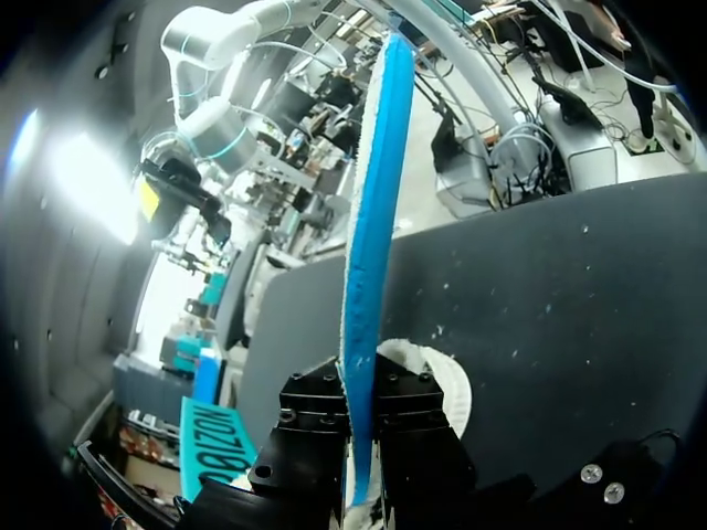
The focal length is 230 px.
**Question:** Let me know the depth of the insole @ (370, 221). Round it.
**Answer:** Approx. 0.06m.

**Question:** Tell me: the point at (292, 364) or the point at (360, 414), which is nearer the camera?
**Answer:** The point at (360, 414).

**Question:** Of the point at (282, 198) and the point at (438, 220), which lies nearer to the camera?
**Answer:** The point at (438, 220).

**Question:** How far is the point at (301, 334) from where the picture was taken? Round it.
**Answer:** Approx. 0.36m.

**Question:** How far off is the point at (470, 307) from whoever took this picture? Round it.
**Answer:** Approx. 0.16m.

